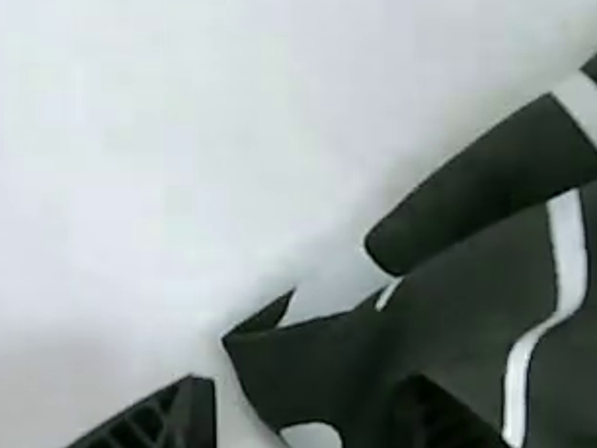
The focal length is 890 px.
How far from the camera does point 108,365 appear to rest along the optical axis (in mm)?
142

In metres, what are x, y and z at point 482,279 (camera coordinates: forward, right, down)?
(0.130, 0.026, 0.008)

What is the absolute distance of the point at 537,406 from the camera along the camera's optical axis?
139mm

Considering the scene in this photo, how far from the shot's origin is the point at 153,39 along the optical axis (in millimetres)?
126

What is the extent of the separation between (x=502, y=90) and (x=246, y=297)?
49mm

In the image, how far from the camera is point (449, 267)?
130mm

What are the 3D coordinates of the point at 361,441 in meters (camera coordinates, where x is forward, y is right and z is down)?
(0.138, 0.010, 0.034)

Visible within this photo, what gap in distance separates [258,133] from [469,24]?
1.30 inches

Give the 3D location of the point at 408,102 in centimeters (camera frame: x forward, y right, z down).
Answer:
(13.0, 1.6, -1.7)

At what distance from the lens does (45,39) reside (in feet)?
0.411

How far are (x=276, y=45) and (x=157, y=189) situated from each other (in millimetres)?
28

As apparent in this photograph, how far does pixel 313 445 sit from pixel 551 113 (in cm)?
6.1

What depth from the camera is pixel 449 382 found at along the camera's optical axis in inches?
5.38

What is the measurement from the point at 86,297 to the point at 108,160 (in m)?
0.023

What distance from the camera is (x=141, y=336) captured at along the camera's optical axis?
0.461 ft

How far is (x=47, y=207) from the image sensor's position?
5.23 inches

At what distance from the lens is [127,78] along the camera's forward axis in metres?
0.127

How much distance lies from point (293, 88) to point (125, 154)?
2.7 cm
